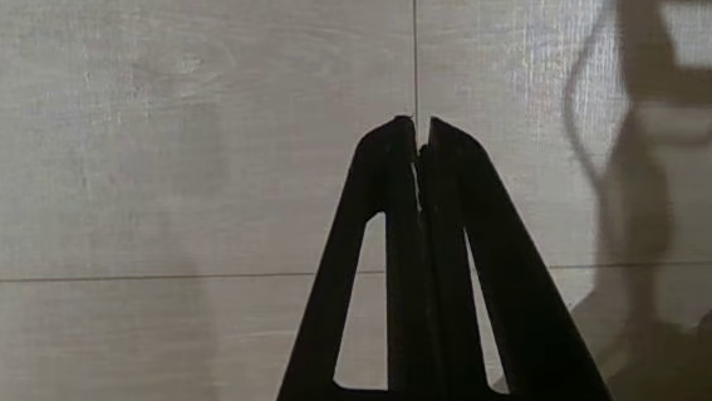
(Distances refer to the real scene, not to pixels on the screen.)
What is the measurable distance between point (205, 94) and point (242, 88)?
0.025 m

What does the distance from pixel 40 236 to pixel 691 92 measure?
433 mm

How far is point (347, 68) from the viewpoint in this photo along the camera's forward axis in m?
0.519

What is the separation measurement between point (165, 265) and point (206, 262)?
2.8cm

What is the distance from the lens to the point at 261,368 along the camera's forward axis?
0.556 meters

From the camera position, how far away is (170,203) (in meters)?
0.535

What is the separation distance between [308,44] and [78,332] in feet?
0.810

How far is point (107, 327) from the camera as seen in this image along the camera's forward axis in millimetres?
550

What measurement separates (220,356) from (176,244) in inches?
3.22

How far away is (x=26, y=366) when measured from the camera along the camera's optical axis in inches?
21.88

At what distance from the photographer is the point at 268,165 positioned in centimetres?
53.0

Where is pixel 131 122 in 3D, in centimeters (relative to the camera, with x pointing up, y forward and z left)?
(5.1, 52.5, 14.5)

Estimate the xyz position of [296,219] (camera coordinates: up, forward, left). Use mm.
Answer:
(-12, 537, 39)

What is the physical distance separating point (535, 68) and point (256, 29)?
0.178 metres

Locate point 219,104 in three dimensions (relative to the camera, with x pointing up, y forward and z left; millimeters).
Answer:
(62, 523, 88)

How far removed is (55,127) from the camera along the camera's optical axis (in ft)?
1.726

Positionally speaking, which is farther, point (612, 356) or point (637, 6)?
point (612, 356)

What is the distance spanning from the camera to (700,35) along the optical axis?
1.688 feet

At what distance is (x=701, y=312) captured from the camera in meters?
0.549
